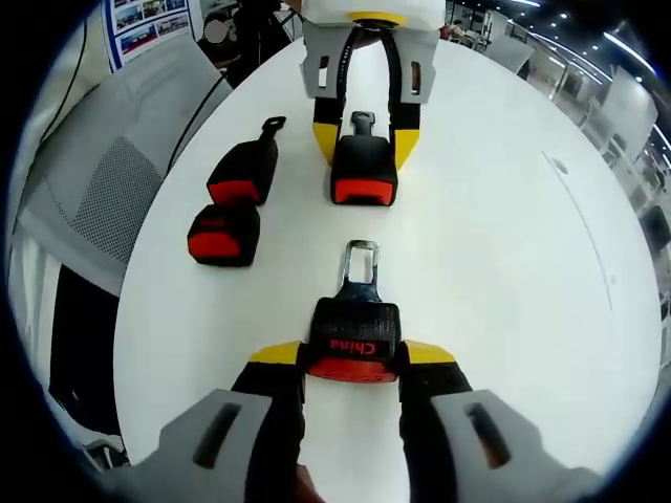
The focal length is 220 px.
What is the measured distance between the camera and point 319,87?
0.422 feet

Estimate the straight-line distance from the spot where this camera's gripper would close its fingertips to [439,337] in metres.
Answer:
0.061

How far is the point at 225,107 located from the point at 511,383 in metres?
0.510

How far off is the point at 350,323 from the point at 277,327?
0.165ft

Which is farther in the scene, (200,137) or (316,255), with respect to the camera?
(200,137)

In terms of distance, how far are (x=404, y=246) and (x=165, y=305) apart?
198 mm

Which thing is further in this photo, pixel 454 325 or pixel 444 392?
pixel 454 325

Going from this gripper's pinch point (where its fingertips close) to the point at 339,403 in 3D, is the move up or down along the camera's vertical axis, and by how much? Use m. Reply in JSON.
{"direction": "down", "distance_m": 0.029}

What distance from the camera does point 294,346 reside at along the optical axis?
0.326ft

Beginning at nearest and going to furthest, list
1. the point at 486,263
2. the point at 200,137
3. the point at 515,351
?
the point at 515,351, the point at 486,263, the point at 200,137

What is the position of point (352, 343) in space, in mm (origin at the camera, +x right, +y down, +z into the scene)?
(6, 48, 108)

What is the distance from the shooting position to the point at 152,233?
170 millimetres

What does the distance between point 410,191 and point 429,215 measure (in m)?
0.029

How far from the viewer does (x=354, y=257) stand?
0.155m

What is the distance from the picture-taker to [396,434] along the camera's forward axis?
3.86 inches

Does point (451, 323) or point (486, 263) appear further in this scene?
point (486, 263)

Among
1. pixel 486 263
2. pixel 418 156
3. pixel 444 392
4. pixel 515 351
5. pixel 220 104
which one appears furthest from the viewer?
pixel 220 104

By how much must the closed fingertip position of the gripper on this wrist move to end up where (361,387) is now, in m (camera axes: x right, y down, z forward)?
(0.008, 0.020, -0.011)

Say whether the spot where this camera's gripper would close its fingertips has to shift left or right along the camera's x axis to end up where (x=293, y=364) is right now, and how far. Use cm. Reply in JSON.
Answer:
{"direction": "left", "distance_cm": 2.4}

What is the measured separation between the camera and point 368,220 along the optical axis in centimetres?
17.1

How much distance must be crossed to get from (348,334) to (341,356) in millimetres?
12

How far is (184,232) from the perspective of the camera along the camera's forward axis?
16.9cm

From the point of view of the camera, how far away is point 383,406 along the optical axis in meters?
0.108

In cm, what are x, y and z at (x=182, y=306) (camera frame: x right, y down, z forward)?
(-12.3, 4.3, 13.7)

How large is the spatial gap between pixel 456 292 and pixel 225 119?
37.0 centimetres

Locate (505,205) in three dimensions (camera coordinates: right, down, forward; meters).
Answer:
(0.171, -0.047, 0.181)

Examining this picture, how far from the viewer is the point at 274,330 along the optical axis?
13.2 centimetres
